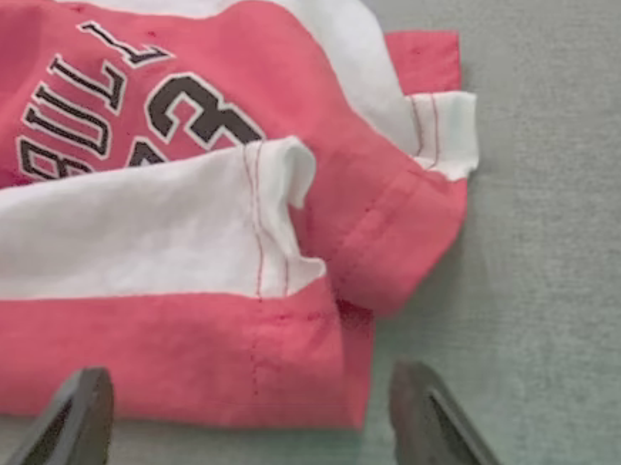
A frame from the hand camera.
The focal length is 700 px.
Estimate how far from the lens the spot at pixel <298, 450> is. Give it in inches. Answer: 5.3 inches
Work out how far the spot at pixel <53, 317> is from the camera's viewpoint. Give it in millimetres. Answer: 139 millimetres
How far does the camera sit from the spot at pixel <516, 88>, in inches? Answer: 9.5 inches
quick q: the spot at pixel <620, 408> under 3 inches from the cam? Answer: no
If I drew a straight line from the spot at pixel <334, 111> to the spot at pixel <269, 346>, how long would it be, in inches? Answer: 2.3 inches
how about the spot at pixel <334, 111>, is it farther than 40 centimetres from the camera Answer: no
